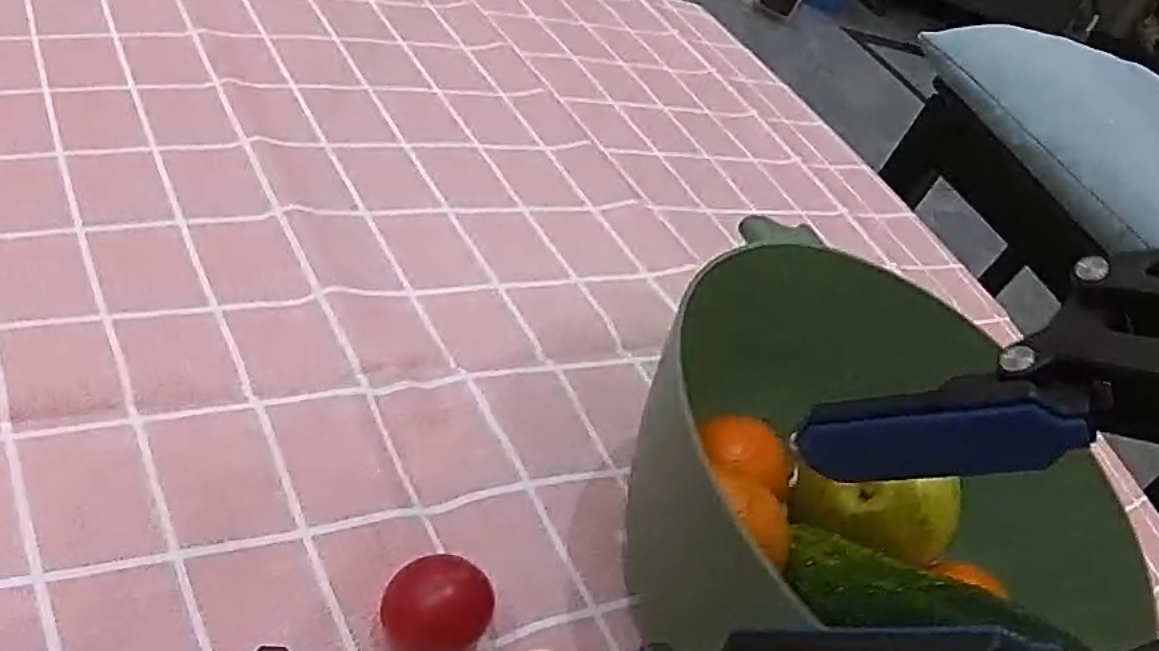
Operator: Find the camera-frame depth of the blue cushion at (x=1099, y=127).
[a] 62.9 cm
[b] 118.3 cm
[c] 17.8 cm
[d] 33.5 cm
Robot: a
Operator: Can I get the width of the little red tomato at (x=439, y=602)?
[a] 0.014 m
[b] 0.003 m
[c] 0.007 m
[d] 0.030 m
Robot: d
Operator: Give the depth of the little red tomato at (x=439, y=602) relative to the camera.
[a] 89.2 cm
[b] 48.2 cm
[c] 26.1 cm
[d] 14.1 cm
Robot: c
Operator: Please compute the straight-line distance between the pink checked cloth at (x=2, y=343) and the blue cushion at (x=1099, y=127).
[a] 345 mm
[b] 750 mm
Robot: b
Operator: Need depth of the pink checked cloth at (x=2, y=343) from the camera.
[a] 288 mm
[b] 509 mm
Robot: a
